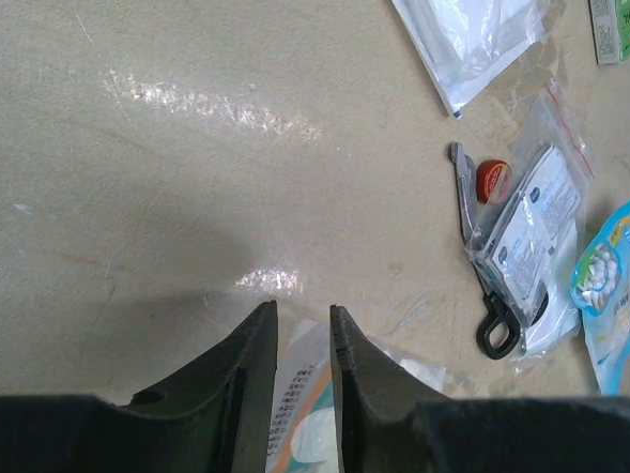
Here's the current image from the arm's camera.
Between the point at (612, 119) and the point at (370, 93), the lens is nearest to the point at (370, 93).
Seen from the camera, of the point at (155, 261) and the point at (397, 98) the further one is the point at (397, 98).
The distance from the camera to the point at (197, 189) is 159 mm.
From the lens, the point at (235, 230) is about 169 mm away.
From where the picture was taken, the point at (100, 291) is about 148 mm away.
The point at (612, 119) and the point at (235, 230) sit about 293 mm from each other.
